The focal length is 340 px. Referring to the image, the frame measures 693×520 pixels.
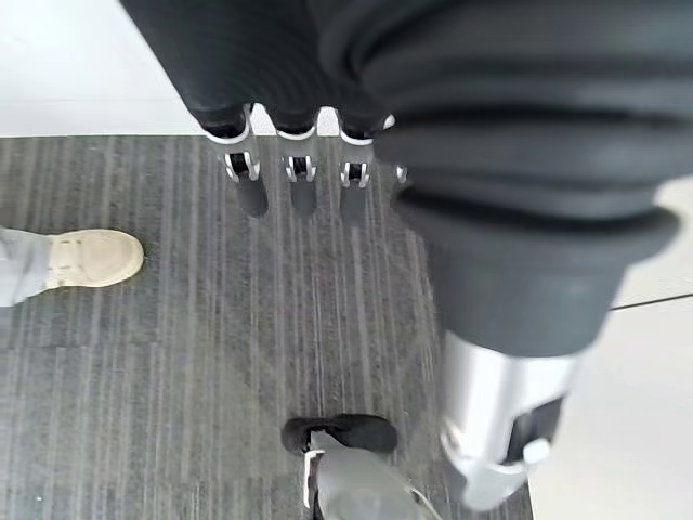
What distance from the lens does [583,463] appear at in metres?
0.451

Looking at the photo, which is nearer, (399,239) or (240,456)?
(240,456)

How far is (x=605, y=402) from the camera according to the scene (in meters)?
0.411

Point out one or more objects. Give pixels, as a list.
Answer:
- dark floor [162, 358]

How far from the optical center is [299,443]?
0.561m

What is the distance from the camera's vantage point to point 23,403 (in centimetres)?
55.6

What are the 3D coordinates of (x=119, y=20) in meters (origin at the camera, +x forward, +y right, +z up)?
(0.458, -0.322, 0.362)

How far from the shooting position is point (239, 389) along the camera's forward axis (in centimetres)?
59.0

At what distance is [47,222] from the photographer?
63.0cm

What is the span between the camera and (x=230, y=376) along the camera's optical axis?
0.595 meters

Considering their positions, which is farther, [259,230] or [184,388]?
[259,230]

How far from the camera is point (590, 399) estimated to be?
436 millimetres

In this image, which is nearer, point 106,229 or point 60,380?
point 60,380

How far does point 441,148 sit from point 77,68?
735 mm

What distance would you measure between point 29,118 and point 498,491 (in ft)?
2.983

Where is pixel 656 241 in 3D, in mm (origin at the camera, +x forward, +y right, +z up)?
(41, 38, 5)

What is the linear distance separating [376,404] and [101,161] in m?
0.713

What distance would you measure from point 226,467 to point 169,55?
0.634 meters
